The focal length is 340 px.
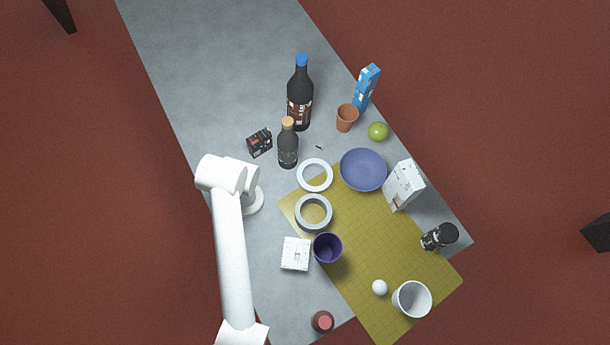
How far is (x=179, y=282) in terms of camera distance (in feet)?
5.247

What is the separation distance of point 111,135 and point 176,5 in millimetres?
950

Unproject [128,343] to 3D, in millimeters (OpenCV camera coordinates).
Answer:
(-779, 757, 1489)

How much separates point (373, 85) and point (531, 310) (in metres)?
1.417

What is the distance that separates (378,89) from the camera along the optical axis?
2.094 meters

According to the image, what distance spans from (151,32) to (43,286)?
1.273m

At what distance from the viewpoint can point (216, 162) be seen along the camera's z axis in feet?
2.213

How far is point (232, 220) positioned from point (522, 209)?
69.18 inches

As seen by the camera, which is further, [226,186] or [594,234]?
[594,234]

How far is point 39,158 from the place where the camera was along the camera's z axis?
1817mm

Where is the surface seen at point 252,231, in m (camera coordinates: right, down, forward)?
(-0.148, 0.168, 0.957)

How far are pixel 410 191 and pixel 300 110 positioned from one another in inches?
15.05

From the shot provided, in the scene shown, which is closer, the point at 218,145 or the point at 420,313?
the point at 420,313

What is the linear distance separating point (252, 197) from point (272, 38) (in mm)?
654

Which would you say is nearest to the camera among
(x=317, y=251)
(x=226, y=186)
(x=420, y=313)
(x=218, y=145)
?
(x=226, y=186)

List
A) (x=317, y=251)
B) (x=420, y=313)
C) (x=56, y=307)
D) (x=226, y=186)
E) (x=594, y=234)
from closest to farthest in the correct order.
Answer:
(x=226, y=186) < (x=420, y=313) < (x=317, y=251) < (x=56, y=307) < (x=594, y=234)

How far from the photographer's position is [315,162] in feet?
3.356

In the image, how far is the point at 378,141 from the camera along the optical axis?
1.060 m

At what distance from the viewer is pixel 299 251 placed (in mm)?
911

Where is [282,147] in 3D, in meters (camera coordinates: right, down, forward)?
(-0.061, -0.067, 0.911)

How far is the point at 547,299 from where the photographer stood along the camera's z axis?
5.382 feet

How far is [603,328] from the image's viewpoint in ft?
5.244
